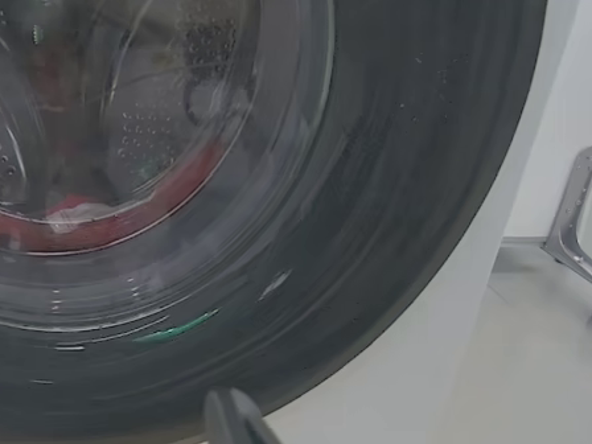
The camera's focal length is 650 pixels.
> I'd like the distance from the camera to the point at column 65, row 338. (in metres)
About 0.371 metres
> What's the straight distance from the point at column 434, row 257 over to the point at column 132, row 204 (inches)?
About 7.1 inches
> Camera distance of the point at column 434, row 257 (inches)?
About 15.4 inches
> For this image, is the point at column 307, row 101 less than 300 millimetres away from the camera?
No
